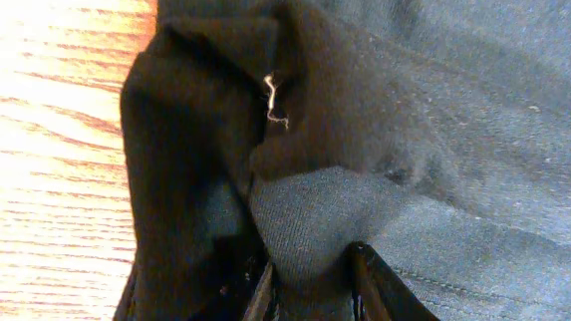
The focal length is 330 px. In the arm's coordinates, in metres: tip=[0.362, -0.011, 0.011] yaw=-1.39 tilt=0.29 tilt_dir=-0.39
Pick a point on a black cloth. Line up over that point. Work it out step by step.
Black cloth: at (434, 115)
Where the gripper would land: (308, 227)
Offset right in the image ~ 0.042 m
Offset up in the image ~ 0.039 m
Image right, in the arm's axes = (cos(yaw), sin(yaw)) = (cos(-1.39), sin(-1.39)) = (0.180, -0.984)
Image up, in the arm's axes = (-sin(yaw), cos(yaw)) = (0.984, 0.180)
Move = offset right * image right + offset up * image up = 0.042 * (0.180, -0.984) + 0.039 * (0.984, 0.180) = (0.046, -0.034) m
Goal = tip + move = (0.362, -0.011) + (0.046, -0.034) = (0.408, -0.045) m
Distance to move = sqrt(0.046**2 + (-0.034)**2) = 0.057 m
Lined up before the move (within 0.02 m)? 0.057 >= 0.02, so no
